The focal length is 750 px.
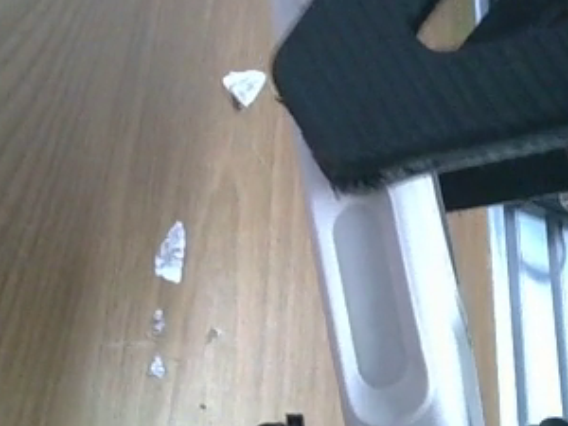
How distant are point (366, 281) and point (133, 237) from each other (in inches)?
5.91

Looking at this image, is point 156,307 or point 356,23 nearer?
point 356,23

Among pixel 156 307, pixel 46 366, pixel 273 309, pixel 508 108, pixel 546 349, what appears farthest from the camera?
pixel 546 349

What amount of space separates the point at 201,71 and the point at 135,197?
5.2 centimetres

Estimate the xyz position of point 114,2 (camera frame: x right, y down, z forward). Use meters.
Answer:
(-0.051, -0.064, 0.237)

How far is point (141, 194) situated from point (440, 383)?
6.35 inches

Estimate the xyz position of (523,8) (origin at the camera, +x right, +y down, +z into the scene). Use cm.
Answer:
(5.0, -4.3, 15.1)

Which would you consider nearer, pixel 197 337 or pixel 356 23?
pixel 356 23

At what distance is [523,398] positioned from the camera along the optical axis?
29.1cm

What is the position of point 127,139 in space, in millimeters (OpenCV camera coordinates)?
(-45, -22, 226)

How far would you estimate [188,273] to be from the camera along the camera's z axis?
8.83 inches

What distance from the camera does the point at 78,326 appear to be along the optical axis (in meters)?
0.203

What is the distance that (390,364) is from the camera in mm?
76

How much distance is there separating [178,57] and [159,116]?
0.023 m

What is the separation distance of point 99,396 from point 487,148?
15.6 cm

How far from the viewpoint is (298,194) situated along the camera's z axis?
25.6cm

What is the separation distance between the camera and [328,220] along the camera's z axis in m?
0.078

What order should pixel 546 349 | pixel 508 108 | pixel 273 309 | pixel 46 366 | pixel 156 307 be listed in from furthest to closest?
pixel 546 349
pixel 273 309
pixel 156 307
pixel 46 366
pixel 508 108

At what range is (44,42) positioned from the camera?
220 mm

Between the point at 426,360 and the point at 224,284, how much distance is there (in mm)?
159

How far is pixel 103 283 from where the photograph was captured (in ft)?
0.688

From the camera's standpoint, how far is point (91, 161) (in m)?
0.218

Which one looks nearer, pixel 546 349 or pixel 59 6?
pixel 59 6
